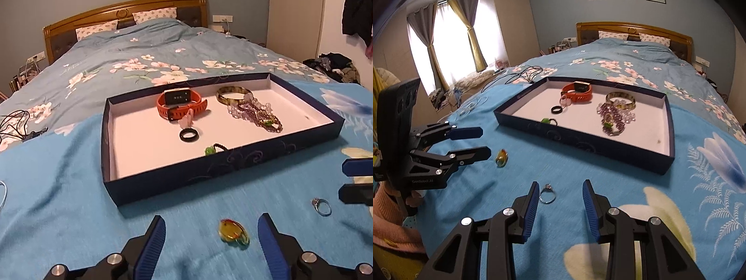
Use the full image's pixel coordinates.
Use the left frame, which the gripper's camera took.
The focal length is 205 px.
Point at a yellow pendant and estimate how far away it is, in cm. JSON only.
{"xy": [233, 232], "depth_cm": 14.6}
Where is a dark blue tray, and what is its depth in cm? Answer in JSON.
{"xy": [226, 165], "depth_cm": 19.0}
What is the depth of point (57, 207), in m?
0.161
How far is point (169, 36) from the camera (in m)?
1.386
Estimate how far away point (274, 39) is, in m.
2.152
